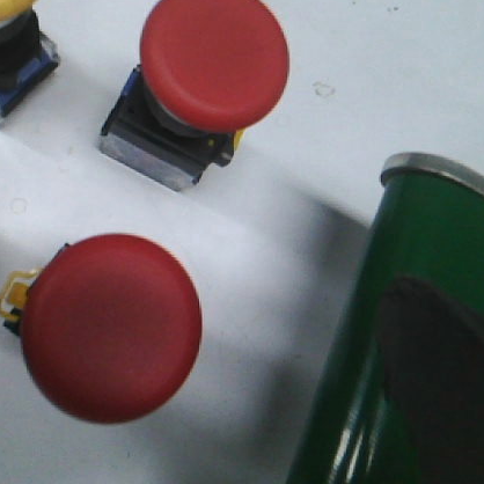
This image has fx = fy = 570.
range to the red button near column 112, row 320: 11.9 cm
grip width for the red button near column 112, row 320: 3.8 cm
